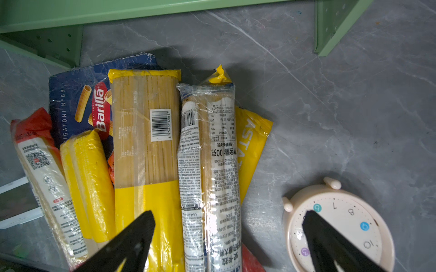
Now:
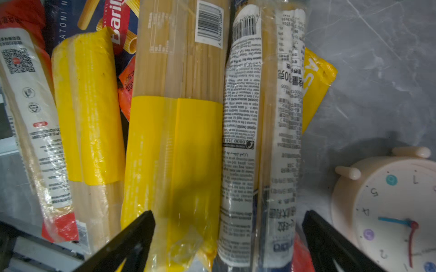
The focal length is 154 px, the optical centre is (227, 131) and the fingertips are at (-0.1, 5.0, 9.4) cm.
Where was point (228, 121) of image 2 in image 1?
[181, 191]
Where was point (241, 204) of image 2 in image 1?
[195, 250]
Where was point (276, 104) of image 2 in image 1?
[211, 175]
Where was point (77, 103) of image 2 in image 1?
[81, 185]
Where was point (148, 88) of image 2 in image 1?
[123, 182]
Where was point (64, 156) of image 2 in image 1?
[77, 219]
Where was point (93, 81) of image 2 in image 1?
[90, 170]
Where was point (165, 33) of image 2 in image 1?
[130, 141]
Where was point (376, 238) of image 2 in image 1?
[310, 253]
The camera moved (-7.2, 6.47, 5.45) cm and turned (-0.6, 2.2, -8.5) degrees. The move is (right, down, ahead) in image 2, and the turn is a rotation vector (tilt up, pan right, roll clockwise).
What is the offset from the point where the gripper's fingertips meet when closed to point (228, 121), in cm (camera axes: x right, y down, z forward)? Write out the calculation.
Same point in image 1: (181, 191)
Lens distortion: small
Without the rotation = (181, 191) rotated by (0.6, -2.2, 8.5) degrees = (166, 182)
Shift in x = 166 − 228 = -62 px
Pixels from centre = 166 − 227 = -61 px
Depth = (focal length × move right − pixels from centre × move ahead) / shift = (154 × (-7.2) − (-61) × 5.45) / (-62) = (-1108.8 − (-332.45)) / (-62) = -776.35 / (-62) = 12.5 cm
Right of the camera = (x − centre x) × depth / focal length = (228 − 227) × 12.5 / 154 = 0.1 cm
Down from the camera = (y − centre y) × depth / focal length = (121 − 131) × 12.5 / 154 = -0.8 cm
Offset = (right, down, depth) − fingertips = (0.1, -0.8, 12.5) − (-0.1, 5.0, 9.4) = (0.2, -5.8, 3.1) cm
If I closed now, would that point be between the fingertips? no
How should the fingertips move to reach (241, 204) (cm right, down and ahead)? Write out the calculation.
Same point in image 1: (195, 250)
Lens distortion: small
Without the rotation = (195, 250) rotated by (0.6, -2.2, 8.5) degrees = (172, 242)
Shift in x = 172 − 241 = -69 px
Pixels from centre = 172 − 227 = -55 px
Depth = (focal length × move right − pixels from centre × move ahead) / shift = (154 × (-7.2) − (-55) × 5.45) / (-69) = (-1108.8 − (-299.75)) / (-69) = -809.05 / (-69) = 11.7 cm
Right of the camera ≈ 1.1 cm
Down from the camera ≈ 5.3 cm
Offset = (right, down, depth) − fingertips = (1.1, 5.3, 11.7) − (-0.1, 5.0, 9.4) = (1.2, 0.3, 2.3) cm
If I closed now, would that point be between the fingertips? no
